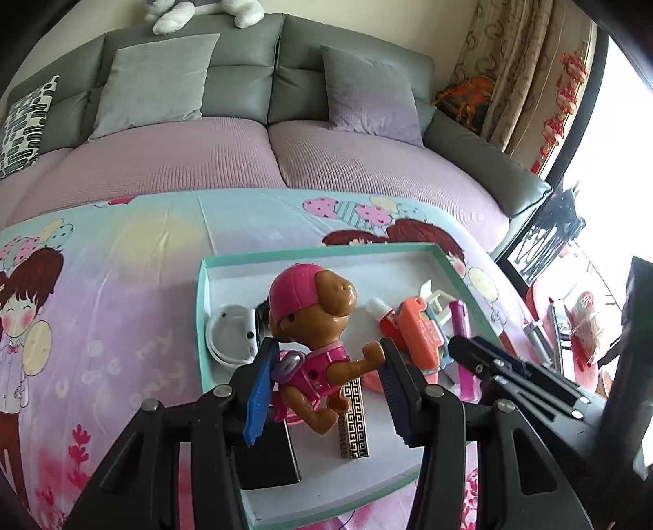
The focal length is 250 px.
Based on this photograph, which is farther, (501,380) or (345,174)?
(345,174)

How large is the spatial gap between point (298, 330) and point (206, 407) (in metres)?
0.051

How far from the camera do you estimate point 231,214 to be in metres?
0.312

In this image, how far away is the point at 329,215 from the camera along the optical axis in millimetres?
361

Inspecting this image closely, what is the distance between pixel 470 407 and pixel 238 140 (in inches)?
26.02

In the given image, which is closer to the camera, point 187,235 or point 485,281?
point 187,235

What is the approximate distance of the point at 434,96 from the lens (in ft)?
3.328

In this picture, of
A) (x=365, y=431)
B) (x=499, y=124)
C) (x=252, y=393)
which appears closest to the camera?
(x=252, y=393)

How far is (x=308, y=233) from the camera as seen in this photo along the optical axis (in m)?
0.317

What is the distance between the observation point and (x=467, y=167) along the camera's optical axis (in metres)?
0.822

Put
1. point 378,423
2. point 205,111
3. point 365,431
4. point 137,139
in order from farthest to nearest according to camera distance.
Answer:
point 205,111, point 137,139, point 378,423, point 365,431

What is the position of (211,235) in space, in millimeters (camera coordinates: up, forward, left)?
(55, 277, 138)

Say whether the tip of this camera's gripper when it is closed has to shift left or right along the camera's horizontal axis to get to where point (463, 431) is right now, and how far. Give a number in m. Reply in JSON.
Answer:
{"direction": "right", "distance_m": 0.040}

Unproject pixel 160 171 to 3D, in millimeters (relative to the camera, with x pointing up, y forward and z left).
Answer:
(209, 370, 315)

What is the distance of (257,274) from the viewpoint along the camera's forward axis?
25.1cm

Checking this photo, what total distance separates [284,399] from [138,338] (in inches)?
6.76

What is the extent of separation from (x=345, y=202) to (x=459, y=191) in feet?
1.505

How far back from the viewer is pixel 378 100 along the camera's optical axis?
0.711 m

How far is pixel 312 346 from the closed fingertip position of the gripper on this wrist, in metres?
0.023

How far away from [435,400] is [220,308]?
0.597ft

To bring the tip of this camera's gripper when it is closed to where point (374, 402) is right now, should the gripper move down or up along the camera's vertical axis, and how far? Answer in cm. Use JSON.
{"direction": "down", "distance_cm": 6.9}

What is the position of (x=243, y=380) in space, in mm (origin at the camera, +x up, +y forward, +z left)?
(-37, 84, 31)

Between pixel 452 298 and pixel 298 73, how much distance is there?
96.2cm

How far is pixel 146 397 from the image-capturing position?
150mm

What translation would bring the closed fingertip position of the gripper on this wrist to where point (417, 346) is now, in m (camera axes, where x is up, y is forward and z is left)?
(-0.021, 0.067, -0.078)

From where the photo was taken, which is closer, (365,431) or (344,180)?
(365,431)

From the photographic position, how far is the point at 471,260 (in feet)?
1.192
